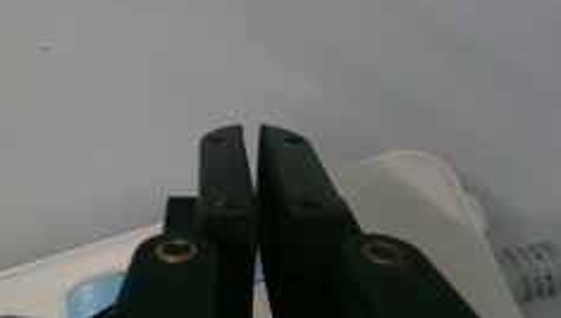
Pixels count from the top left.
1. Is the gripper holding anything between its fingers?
No, nothing can be seen held between its nearly closed fingers.
2. Can you estimate how far the point at (409, 202) is from point (27, 314)? Tell me briefly.
Around 0.100 metres, point to point.
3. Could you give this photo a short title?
Gripper above a pale object
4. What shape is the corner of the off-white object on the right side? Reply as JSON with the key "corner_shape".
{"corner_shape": "rounded"}
5. 0.26 metres — is point (476, 137) closer than that to the camera? Yes or no?
yes
